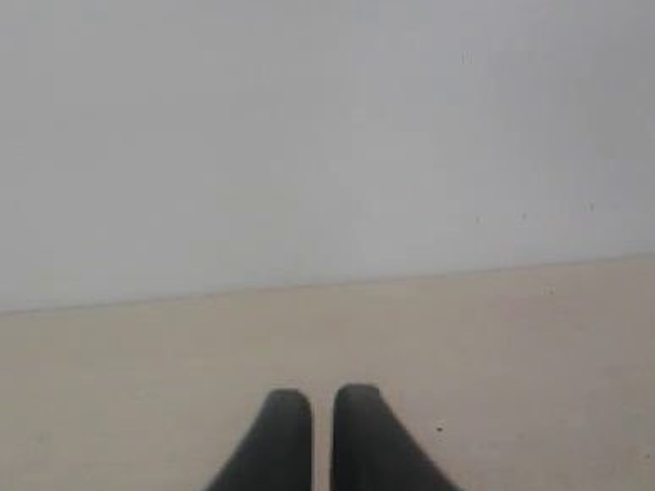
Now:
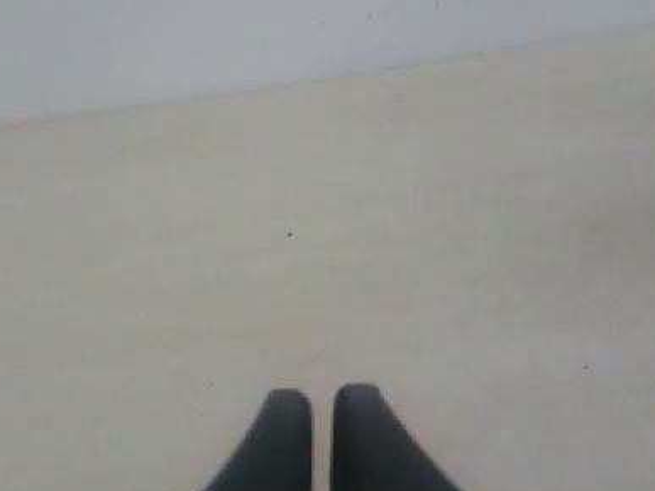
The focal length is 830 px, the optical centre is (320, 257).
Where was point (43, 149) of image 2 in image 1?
[208, 328]
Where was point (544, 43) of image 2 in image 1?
out of view
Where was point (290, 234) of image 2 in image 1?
[441, 440]
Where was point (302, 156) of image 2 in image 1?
[453, 358]
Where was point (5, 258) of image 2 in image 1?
[169, 434]
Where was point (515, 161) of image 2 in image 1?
out of view
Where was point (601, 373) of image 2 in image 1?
out of view
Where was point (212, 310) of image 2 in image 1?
out of view
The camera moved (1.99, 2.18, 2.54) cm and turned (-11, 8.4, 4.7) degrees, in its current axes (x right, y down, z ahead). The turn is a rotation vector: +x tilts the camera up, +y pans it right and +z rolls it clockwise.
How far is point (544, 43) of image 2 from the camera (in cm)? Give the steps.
Match in image 1: out of view, so can't triangulate
Depth ≈ 66.7 cm
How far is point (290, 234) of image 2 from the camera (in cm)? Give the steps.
Match in image 1: (441, 440)
Lens distortion: small
Corrected for the turn = (441, 440) rotated by (11, -8.4, -4.7) degrees = (325, 271)
Parallax in y = 271 - 234 = 37 px
Pixels from centre = 271 - 257 = 14 px
Depth = (focal length * move down - pixels from centre * move ahead) / parallax = (830 * 2.18 - 14 * 2.54) / 37 = (1809.4 - 35.56) / 37 = 1773.84 / 37 = 47.9 cm
